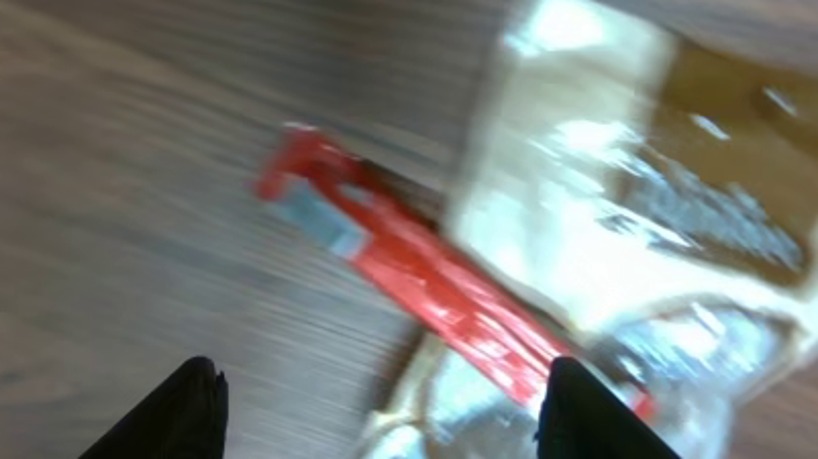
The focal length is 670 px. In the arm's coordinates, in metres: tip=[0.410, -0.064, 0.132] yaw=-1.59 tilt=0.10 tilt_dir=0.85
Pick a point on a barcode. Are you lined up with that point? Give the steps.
Barcode: pixel (302, 207)
Going straight down, the gripper lands at: (407, 104)
Error right in the image ≈ -0.036 m
Error up in the image ≈ -0.039 m
Image right, in the arm's axes = (cos(yaw), sin(yaw)) = (cos(-1.59), sin(-1.59)) = (-0.019, -1.000)
Image up, in the arm's axes = (-sin(yaw), cos(yaw)) = (1.000, -0.019)
Move = error right · image right + error up · image up = -0.036 · (-0.019, -1.000) + (-0.039) · (1.000, -0.019) = (-0.038, 0.037) m
New position = tip + move = (0.410, -0.064) + (-0.038, 0.037) = (0.372, -0.027) m
Distance to move = √((-0.038)² + 0.037²) = 0.053 m
Lined up (within 0.02 m)? 0.053 ≥ 0.02, so no
